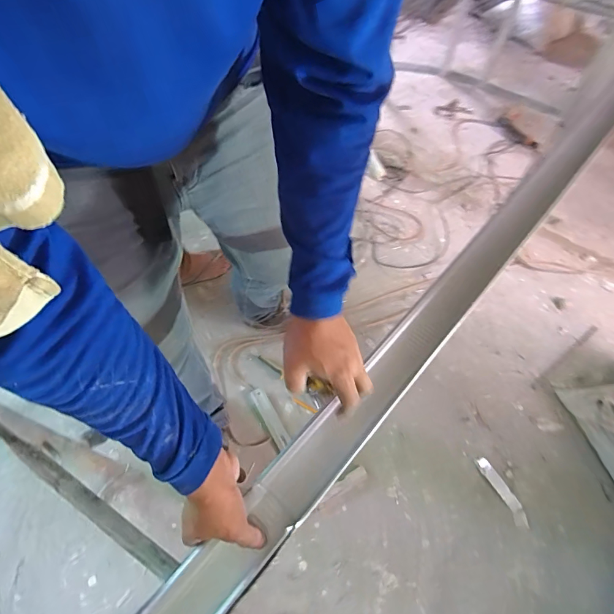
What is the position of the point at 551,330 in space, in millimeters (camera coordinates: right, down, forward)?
(760, 73, 1170)

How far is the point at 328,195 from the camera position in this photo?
0.367 metres

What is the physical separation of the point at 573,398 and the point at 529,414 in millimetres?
117

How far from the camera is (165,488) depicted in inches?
36.53

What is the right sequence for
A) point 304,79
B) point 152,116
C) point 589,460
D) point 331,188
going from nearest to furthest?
point 152,116 → point 304,79 → point 331,188 → point 589,460

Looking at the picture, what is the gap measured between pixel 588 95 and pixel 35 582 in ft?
7.641

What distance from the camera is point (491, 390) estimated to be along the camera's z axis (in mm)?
1062

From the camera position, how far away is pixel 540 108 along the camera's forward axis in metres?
1.807

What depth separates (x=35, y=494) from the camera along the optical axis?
922mm

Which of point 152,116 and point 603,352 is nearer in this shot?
point 152,116

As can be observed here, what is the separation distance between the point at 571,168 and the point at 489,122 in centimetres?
94.8

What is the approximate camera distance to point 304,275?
15.89 inches

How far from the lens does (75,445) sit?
0.797 m

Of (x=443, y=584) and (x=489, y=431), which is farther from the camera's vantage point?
(x=489, y=431)

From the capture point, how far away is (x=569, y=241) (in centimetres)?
132.4

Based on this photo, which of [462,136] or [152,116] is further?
[462,136]

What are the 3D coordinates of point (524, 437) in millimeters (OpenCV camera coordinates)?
(582, 348, 1008)

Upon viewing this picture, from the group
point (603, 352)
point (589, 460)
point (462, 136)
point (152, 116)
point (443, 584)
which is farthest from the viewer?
point (462, 136)

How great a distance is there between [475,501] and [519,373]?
0.385 m

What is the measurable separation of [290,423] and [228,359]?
10.07 inches

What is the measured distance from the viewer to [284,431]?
1.004 meters

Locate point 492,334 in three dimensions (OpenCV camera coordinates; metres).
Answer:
(0.570, 0.085, 1.155)

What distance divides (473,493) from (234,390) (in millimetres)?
673
